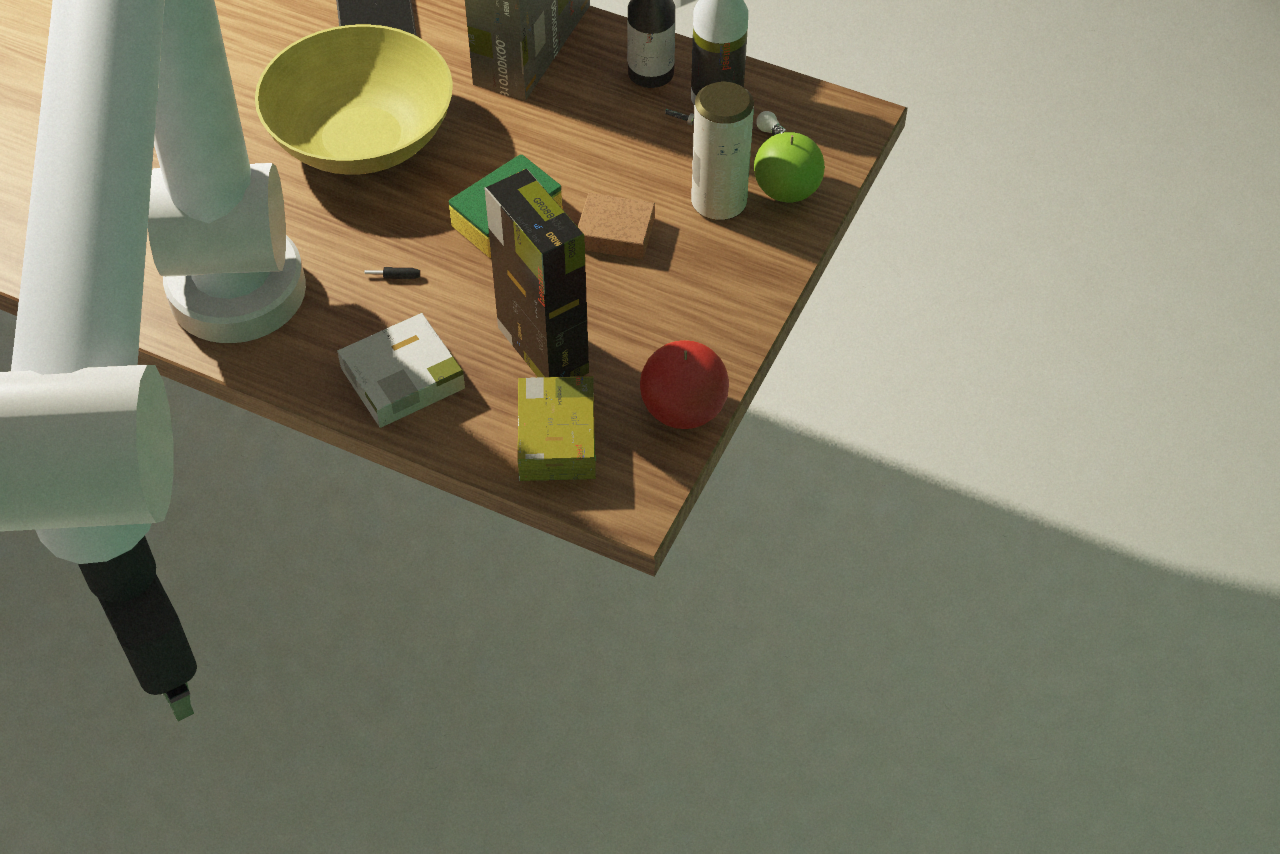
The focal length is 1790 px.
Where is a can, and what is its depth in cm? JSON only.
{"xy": [721, 150], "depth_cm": 161.7}
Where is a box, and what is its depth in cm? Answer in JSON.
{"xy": [538, 276], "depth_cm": 145.7}
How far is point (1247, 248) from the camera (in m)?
2.723
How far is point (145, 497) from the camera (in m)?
1.022
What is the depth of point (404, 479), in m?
2.465
